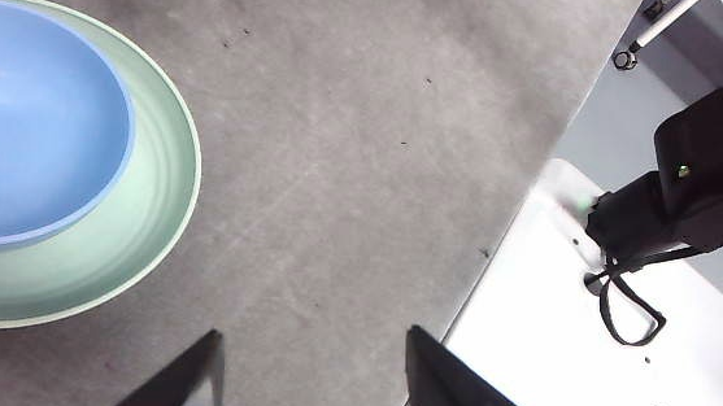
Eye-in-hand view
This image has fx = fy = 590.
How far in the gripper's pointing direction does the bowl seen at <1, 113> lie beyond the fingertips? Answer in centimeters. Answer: Roughly 20.8 cm
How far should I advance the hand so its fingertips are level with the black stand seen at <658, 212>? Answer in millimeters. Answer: Roughly 307 mm
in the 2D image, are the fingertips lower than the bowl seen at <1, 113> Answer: Yes
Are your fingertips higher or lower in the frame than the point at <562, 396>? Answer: Higher
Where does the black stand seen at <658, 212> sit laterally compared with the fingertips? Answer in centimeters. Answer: Right by 25.3 cm
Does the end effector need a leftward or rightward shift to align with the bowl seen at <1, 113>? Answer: Left
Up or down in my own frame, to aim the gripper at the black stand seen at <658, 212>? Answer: Down
